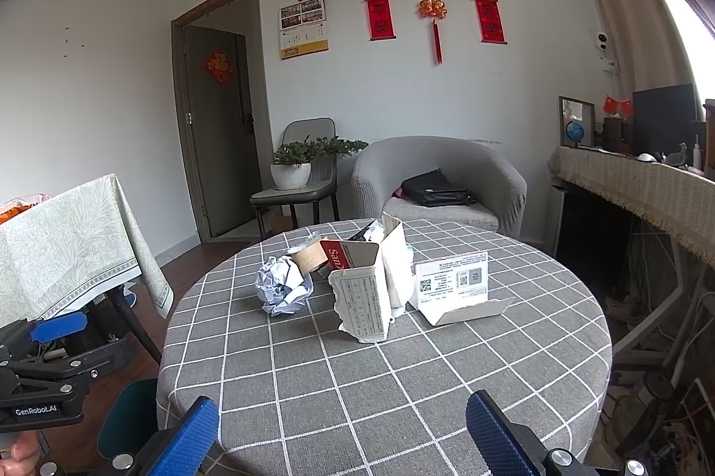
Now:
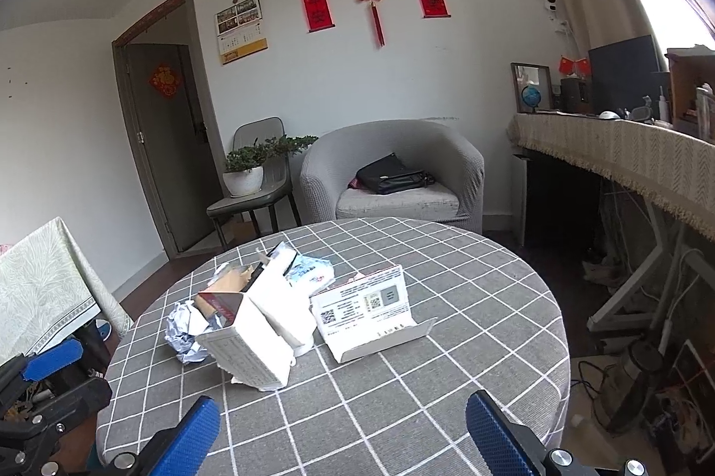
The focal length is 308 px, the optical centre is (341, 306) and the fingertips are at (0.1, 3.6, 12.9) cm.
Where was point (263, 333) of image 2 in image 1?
[382, 284]
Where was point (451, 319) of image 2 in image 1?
[519, 305]
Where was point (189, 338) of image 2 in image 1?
[283, 290]
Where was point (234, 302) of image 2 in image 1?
[364, 251]
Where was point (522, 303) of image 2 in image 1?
[573, 301]
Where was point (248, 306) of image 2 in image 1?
[379, 255]
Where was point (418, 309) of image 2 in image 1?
[492, 294]
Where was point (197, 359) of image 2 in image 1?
[289, 311]
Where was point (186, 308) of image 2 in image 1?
[284, 261]
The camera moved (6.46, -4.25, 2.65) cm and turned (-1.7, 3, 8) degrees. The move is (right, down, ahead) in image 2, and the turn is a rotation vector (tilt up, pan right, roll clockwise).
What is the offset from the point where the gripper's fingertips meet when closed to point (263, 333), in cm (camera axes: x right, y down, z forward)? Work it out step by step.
Same point in image 1: (382, 284)
Lens distortion: small
With the camera's turn undone = (382, 284) rotated by (1.7, -3, -8) degrees = (362, 271)
Disparity in x = 362 - 263 = 99 px
Pixels from centre = 362 - 341 = 21 px
Depth = (focal length * move right - pixels from centre * move ahead) / disparity = (308 * 6.46 - 21 * 2.65) / 99 = (1989.68 - 55.65) / 99 = 1934.03 / 99 = 19.5 cm
Right of the camera ~ -5.1 cm
Down from the camera ~ 1.8 cm
From the fingertips = (right, down, depth) - fingertips = (-5.1, 1.8, 19.5) - (0.1, 3.6, 12.9) = (-5.2, -1.8, 6.6) cm
Between the fingers? no
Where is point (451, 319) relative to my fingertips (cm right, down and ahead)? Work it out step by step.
Same point in image 1: (519, 305)
Lens distortion: too large to triangulate
Depth by eye ~ 24.2 cm
Right of the camera ~ 9.1 cm
Down from the camera ~ 1.0 cm
From the fingertips = (right, down, depth) - fingertips = (9.1, 1.0, 24.2) - (0.1, 3.6, 12.9) = (9.0, -2.6, 11.3) cm
Between the fingers? no
